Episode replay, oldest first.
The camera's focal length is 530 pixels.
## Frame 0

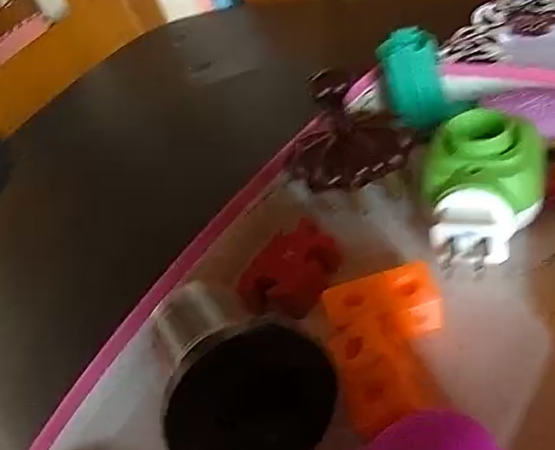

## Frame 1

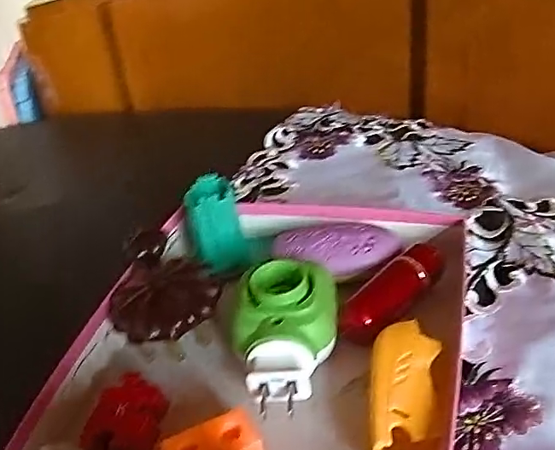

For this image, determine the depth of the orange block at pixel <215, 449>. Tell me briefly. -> The orange block at pixel <215, 449> sits about 199 mm away.
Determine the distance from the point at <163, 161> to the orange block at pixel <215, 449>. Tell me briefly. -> My estimate is 360 mm.
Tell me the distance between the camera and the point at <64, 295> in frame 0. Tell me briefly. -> The point at <64, 295> in frame 0 sits about 330 mm away.
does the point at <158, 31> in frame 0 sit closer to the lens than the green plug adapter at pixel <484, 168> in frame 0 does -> No.
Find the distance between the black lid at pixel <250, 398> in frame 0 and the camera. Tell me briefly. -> It's roughly 159 mm from the lens.
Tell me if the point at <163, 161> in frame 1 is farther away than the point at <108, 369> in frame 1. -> Yes.
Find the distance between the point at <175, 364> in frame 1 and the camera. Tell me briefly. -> About 272 mm from the camera.
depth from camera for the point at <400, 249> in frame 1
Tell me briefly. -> I'd say 296 mm.
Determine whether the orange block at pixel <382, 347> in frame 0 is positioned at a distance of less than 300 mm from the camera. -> Yes.
